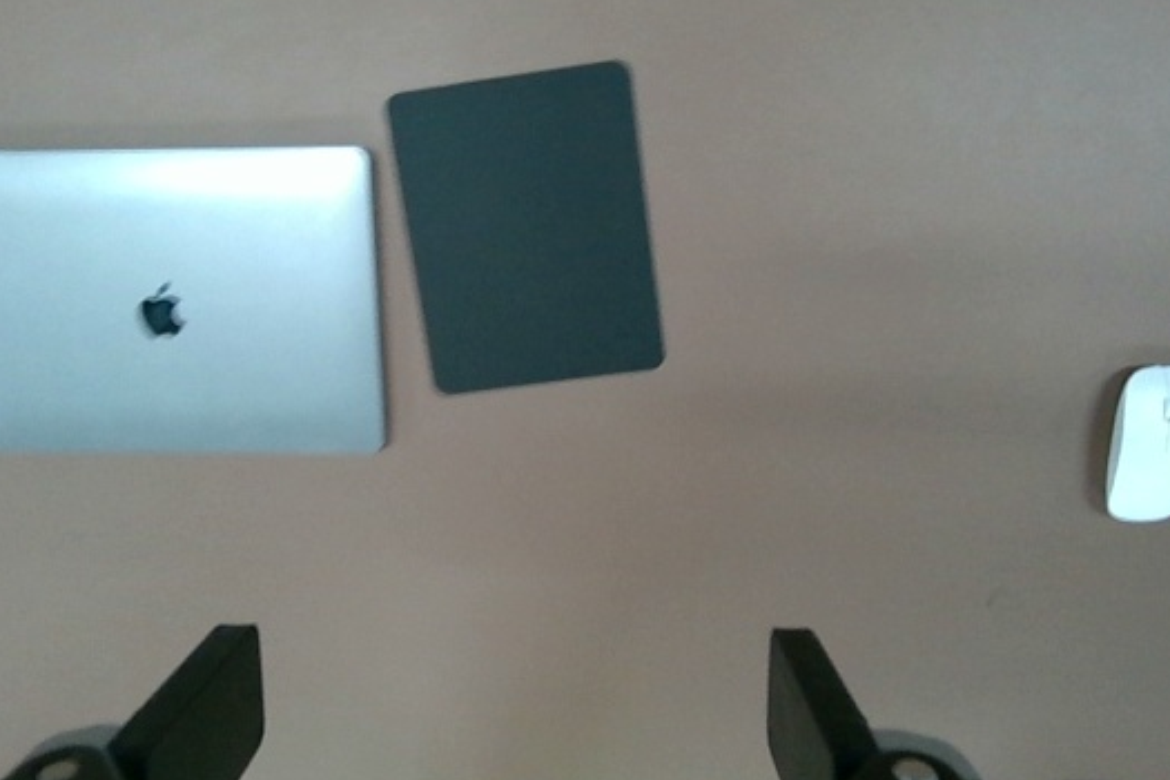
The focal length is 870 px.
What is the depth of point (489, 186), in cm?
57.6
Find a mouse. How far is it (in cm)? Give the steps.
Position in the image: (1164, 408)
Endpoints: (1152, 520), (1164, 367)
Size in the image = sqrt((1164 - 1152)**2 + (520 - 367)**2) = 153 px
True size ~ 11.0 cm
Depth = focal length * true size / size in the image = 870 * 11.0 / 153 = 62.5 cm
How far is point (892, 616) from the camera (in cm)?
63.7
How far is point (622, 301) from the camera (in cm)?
59.2
